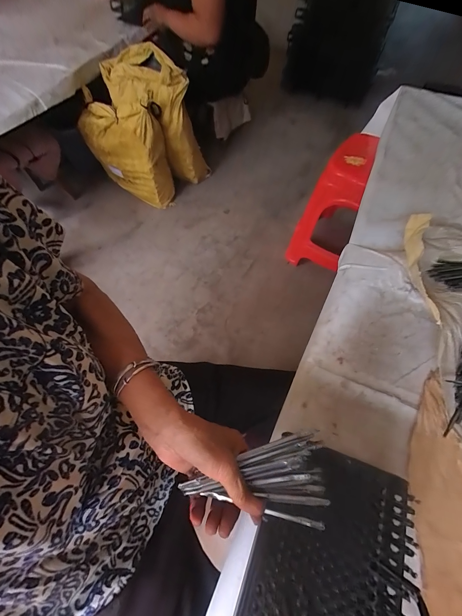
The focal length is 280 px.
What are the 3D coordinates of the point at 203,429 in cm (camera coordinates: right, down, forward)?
(-2.9, 12.8, 29.4)

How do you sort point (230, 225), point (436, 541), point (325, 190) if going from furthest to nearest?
point (230, 225) > point (325, 190) > point (436, 541)

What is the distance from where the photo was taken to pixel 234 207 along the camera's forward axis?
1.568 metres

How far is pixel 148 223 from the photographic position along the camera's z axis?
1.512 metres

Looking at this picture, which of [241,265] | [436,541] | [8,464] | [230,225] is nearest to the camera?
[8,464]

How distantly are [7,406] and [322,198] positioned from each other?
111.2 cm

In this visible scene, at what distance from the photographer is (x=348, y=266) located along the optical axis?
22.53 inches

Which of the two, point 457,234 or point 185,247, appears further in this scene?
point 185,247

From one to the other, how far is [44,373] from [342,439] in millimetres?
403

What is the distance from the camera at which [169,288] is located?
128.2 cm

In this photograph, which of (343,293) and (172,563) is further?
(343,293)

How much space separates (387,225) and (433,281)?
169 millimetres

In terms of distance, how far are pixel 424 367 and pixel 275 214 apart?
3.940ft

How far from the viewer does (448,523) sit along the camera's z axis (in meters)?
0.375

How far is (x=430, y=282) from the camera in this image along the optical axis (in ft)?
1.816

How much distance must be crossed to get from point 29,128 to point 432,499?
192.6 centimetres

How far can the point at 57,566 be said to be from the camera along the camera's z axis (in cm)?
30.8

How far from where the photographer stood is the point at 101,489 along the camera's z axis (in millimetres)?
330

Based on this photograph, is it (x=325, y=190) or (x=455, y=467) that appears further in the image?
(x=325, y=190)

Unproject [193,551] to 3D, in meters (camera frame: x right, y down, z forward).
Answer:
(-0.058, 0.381, 0.436)

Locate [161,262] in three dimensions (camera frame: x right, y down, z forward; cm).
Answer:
(-33.4, -22.0, 133.9)

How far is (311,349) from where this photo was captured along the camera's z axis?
490 millimetres

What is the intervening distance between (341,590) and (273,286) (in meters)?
1.245
